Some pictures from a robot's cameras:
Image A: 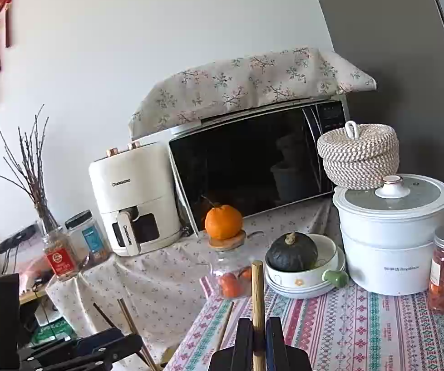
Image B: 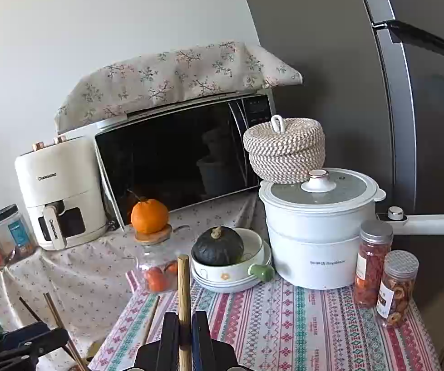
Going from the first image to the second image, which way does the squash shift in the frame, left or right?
left
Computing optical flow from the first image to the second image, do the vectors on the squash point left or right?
left
